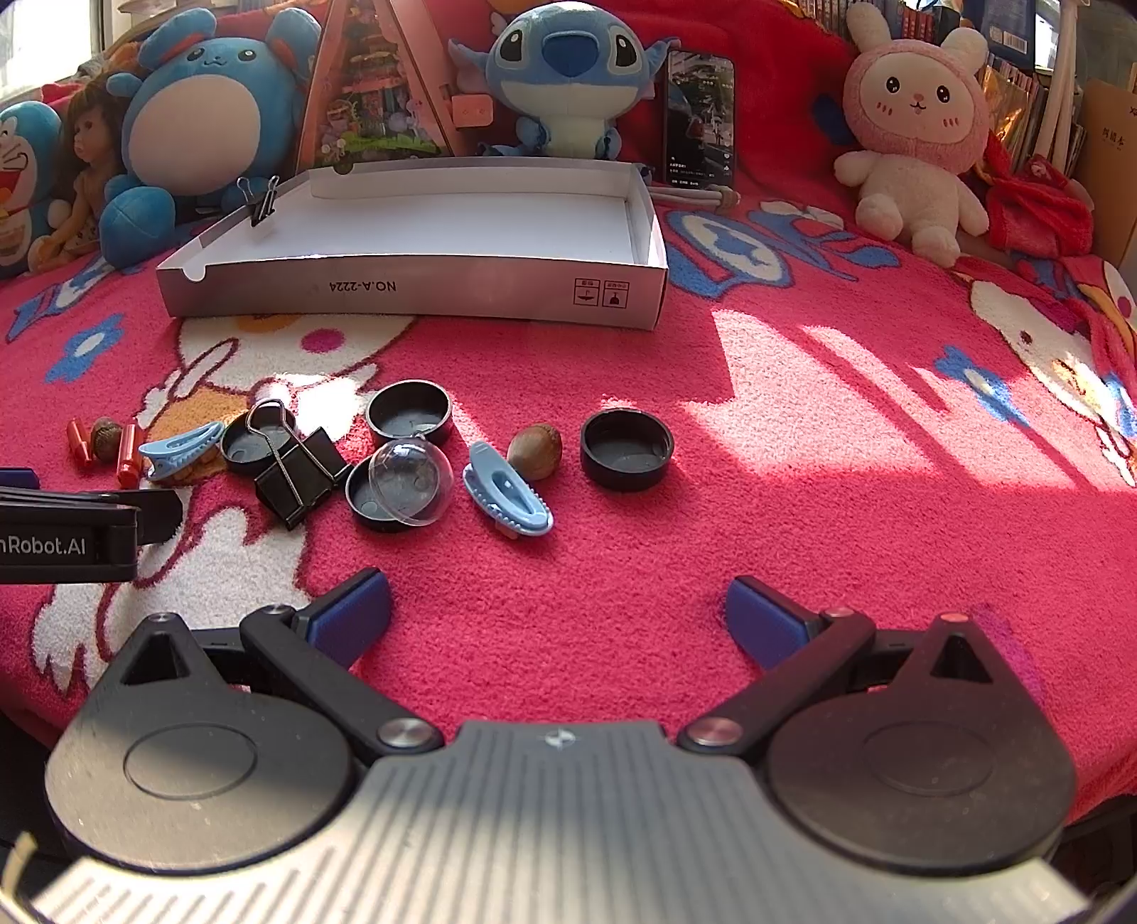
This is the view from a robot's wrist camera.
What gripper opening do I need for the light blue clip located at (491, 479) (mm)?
16 mm.
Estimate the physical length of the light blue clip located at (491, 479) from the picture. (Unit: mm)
34 mm.
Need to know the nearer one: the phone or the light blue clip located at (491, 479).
The light blue clip.
